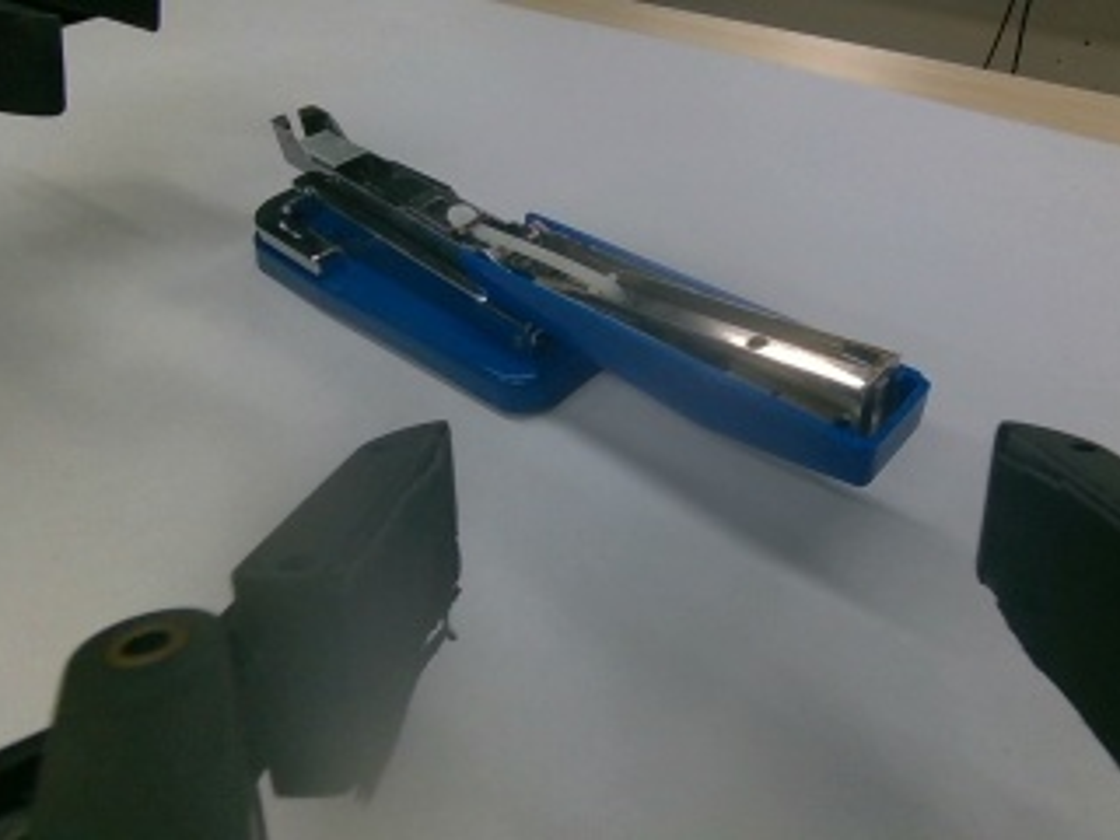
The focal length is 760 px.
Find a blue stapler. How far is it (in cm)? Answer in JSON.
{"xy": [512, 306], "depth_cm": 18.7}
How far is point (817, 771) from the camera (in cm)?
12.8
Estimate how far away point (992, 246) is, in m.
0.24
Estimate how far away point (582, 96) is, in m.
0.34
